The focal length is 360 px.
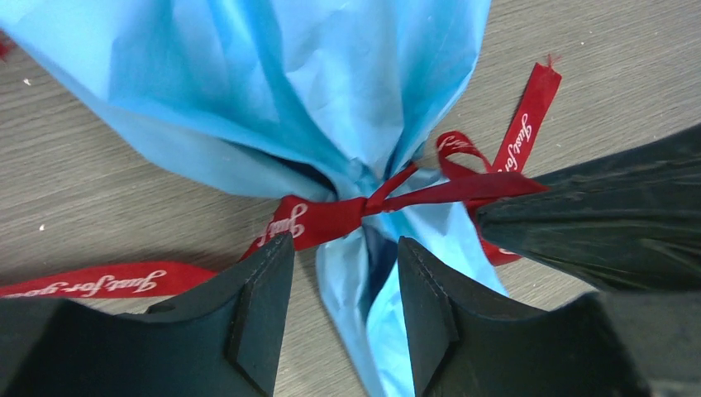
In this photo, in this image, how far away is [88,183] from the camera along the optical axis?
18.7cm

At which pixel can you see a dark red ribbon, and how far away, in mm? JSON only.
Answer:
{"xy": [322, 217], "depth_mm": 162}

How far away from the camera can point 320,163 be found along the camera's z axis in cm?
16.5

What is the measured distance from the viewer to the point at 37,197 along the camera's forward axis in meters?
0.181

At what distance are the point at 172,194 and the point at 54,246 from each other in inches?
2.49

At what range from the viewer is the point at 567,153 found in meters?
0.278

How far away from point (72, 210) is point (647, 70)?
0.424 meters

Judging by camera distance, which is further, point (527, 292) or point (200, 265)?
point (527, 292)

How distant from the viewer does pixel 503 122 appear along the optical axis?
25.8 cm

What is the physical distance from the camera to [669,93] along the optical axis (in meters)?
0.304

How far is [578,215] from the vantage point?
76 millimetres

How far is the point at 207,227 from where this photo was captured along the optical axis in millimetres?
206

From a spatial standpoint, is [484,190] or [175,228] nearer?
[484,190]

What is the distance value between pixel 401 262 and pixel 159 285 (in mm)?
144

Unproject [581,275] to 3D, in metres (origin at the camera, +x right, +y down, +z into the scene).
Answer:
(0.061, 0.020, 0.094)

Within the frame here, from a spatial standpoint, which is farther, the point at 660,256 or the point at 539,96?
the point at 539,96

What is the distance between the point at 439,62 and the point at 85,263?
8.36 inches

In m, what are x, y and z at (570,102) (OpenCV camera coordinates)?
(0.171, -0.075, 0.274)
